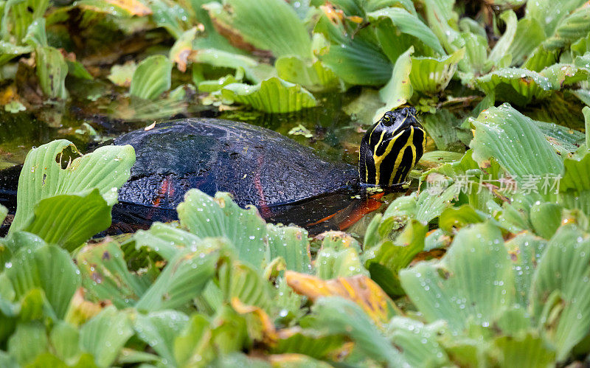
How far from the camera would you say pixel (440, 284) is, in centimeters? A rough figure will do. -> about 65 centimeters
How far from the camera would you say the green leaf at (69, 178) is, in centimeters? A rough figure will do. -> about 80 centimeters
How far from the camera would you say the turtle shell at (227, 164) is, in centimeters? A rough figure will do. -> about 105 centimeters
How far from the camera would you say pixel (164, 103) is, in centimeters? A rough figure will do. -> about 137 centimeters
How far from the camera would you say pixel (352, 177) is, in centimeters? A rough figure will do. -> about 110 centimeters
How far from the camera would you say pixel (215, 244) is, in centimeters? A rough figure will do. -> about 64 centimeters
